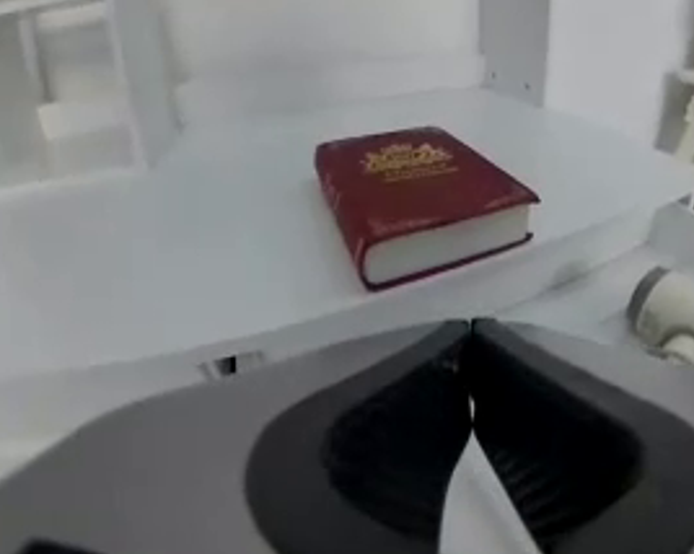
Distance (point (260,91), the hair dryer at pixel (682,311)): 766 mm.
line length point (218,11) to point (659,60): 1292 mm.
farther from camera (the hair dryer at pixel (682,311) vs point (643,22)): Point (643,22).
